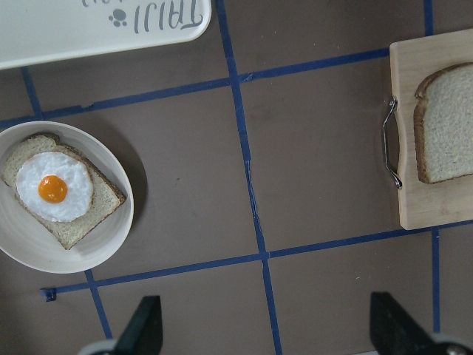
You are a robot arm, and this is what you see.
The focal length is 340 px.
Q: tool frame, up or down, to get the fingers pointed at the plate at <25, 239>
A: down
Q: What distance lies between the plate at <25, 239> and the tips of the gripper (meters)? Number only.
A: 0.419
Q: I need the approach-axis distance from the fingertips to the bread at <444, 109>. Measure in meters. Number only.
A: 0.255
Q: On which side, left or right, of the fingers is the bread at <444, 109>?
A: right
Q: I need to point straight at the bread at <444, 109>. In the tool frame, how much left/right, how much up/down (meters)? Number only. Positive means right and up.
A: [0.232, 0.116]
